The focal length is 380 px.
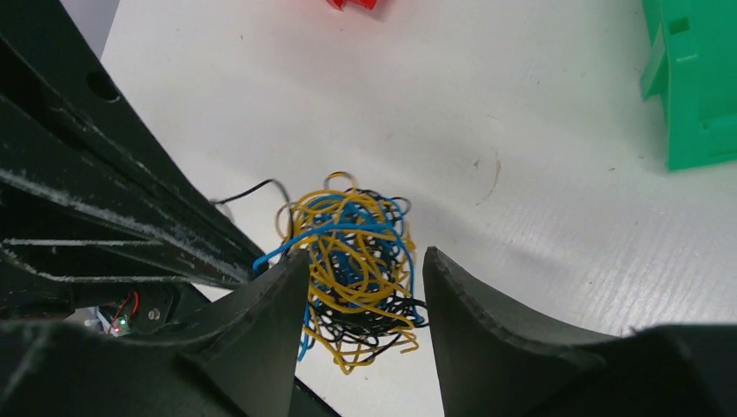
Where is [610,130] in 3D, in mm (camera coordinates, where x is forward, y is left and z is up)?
(239, -155, 52)

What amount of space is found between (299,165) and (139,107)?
0.969 feet

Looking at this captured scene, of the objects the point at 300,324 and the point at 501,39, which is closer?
the point at 300,324

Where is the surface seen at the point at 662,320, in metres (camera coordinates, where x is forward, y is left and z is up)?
(0.218, -0.172, -0.063)

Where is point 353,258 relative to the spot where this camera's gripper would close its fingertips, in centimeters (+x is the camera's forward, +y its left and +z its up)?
(1.5, 0.6, -0.3)

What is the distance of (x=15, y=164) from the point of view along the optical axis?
0.304ft

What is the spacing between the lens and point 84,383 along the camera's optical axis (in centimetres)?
3.7

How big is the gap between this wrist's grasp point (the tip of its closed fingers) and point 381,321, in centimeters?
3.3

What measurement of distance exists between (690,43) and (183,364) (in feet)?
0.72

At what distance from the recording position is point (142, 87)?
500 mm

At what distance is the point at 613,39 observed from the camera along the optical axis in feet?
0.80

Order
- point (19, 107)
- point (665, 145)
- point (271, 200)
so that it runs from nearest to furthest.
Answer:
point (19, 107) < point (665, 145) < point (271, 200)

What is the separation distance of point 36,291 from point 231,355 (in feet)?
1.50

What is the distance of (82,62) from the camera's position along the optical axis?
0.345ft

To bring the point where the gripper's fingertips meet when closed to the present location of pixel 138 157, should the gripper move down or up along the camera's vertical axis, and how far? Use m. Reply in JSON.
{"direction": "up", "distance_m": 0.034}

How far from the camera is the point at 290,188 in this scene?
36.0 cm

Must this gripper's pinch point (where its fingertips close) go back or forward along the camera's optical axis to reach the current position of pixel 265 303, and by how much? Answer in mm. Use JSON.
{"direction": "back", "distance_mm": 60}

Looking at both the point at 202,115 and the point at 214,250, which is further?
the point at 202,115

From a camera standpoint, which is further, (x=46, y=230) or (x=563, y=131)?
(x=563, y=131)

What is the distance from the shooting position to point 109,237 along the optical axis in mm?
125

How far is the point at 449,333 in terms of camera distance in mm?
101

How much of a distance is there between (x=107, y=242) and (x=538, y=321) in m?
0.14

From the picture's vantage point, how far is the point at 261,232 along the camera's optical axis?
1.221 ft

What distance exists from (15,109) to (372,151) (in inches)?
9.72

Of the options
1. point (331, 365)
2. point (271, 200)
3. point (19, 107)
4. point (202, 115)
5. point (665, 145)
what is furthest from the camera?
point (202, 115)

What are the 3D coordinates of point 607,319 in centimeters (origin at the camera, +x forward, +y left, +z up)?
(23.0, -14.8, -6.6)

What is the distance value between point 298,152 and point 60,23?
25.9 cm
